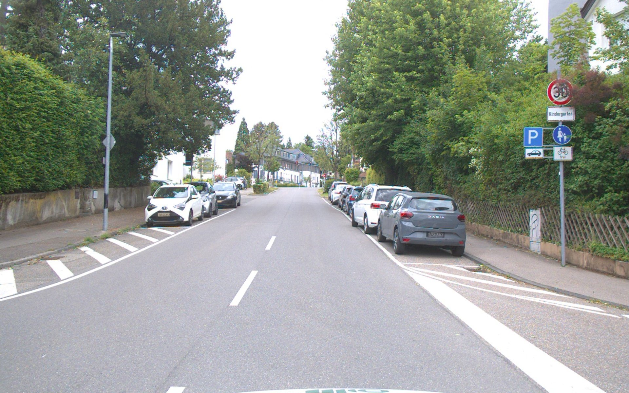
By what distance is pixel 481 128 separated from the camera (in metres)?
16.4

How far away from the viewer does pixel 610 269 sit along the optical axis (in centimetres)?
1076

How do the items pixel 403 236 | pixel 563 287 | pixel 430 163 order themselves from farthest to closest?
1. pixel 430 163
2. pixel 403 236
3. pixel 563 287

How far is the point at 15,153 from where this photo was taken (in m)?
14.9

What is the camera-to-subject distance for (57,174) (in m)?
17.9

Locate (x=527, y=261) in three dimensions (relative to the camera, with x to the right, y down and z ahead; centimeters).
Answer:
(462, 145, 1178)

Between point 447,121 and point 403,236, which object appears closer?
point 403,236

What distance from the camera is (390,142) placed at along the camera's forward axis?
107 feet

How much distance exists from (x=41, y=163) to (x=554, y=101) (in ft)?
49.2

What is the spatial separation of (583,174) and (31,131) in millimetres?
15113

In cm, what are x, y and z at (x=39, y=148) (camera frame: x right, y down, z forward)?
(-874, -133, 1649)

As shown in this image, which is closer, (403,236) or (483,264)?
(483,264)

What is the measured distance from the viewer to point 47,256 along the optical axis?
12190mm

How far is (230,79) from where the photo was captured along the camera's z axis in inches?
1199

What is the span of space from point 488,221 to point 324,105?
20160 millimetres

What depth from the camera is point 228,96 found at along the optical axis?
2909 cm

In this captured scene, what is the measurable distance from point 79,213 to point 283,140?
50.5 metres

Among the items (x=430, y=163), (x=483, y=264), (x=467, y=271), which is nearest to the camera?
(x=467, y=271)

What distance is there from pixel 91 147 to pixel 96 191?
3.04 m

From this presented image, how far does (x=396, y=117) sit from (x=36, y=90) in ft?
55.4

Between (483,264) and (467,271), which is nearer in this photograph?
(467,271)

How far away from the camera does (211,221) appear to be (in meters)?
21.4

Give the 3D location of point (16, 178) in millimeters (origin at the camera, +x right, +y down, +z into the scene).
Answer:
(-8823, -416, 15409)
